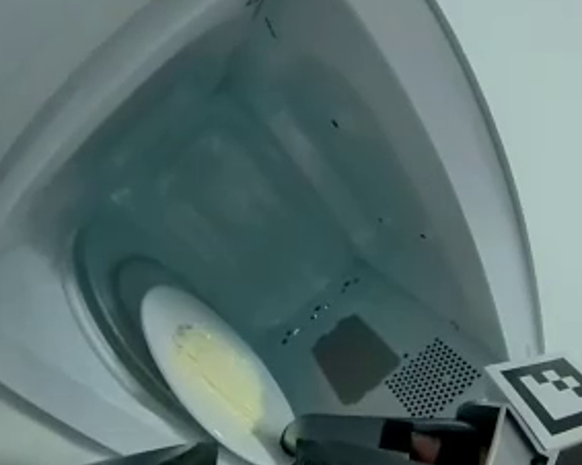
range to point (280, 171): 36.8 cm
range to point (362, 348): 31.1 cm
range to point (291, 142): 32.7 cm
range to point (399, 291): 34.2 cm
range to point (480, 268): 16.1 cm
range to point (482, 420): 13.4 cm
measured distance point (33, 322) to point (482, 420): 23.6 cm
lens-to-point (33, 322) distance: 11.9 cm
